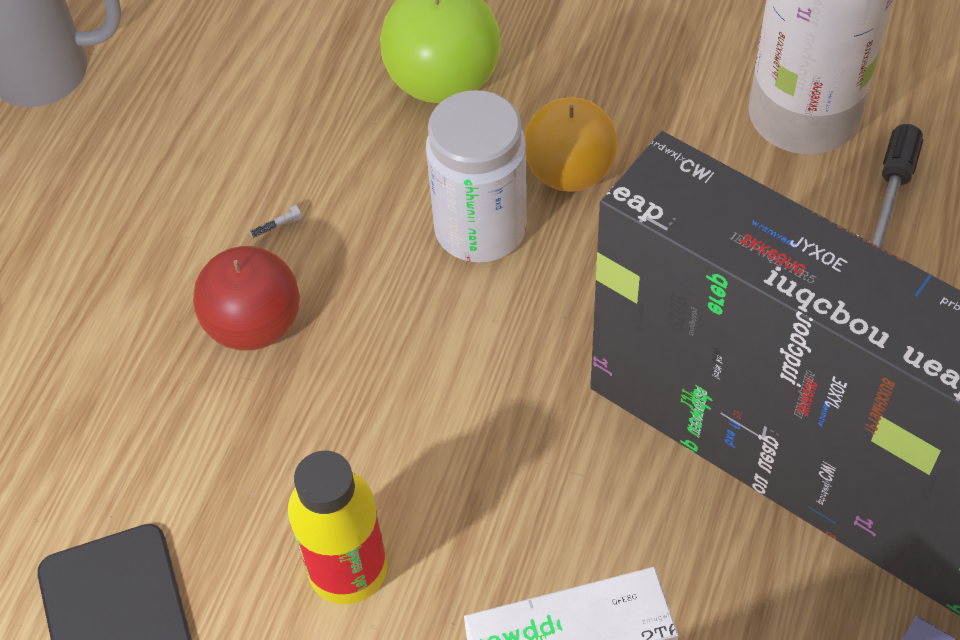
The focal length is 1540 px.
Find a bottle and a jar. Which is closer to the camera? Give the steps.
Bottle: at (337, 529), depth ≈ 80.2 cm
Jar: at (477, 175), depth ≈ 92.0 cm
Comparison: 80.2 < 92.0
Closer to the camera: bottle
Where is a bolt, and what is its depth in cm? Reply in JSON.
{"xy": [278, 221], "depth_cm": 101.0}
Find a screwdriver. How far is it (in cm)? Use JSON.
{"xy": [897, 171], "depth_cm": 100.3}
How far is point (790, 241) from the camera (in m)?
0.764
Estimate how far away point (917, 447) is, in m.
0.761
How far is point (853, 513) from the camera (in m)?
0.849
